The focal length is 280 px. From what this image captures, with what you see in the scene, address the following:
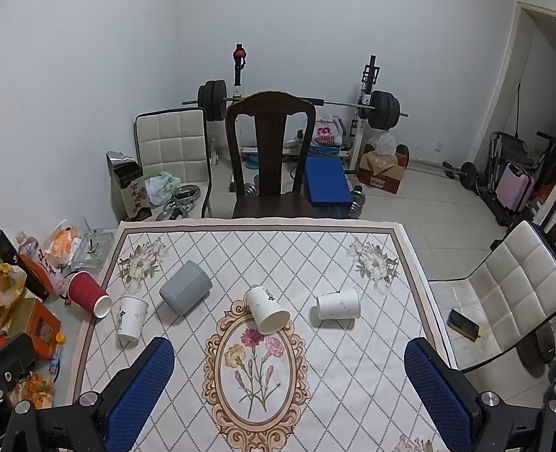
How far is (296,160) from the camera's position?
2408mm

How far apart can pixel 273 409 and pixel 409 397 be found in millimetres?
295

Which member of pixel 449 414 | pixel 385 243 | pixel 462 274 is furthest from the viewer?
pixel 462 274

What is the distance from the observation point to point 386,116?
75.21 inches

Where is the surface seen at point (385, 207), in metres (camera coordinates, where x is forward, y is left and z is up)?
(2.158, -0.888, 0.165)

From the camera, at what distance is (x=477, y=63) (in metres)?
1.85

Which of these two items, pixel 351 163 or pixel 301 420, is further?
pixel 351 163

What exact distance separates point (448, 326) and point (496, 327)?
252 mm

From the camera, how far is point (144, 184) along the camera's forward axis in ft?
3.90

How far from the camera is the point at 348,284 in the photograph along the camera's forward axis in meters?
0.68

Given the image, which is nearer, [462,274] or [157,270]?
[157,270]

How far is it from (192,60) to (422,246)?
2365 mm

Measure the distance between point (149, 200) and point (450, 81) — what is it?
2.76 meters

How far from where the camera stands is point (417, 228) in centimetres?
199.9

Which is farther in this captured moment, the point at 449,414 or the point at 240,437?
the point at 240,437

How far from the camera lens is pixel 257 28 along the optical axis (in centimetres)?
178.5

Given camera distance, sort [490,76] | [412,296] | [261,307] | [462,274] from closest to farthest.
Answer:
[261,307], [412,296], [462,274], [490,76]

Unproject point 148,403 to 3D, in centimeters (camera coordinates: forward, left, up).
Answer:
(8.2, 5.2, -6.7)

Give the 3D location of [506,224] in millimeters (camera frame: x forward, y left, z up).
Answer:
(2094, -2324, 104)

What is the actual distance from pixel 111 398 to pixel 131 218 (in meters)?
1.35

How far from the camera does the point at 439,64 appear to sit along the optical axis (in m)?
1.94

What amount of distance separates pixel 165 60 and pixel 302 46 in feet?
3.53

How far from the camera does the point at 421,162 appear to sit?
271.5cm
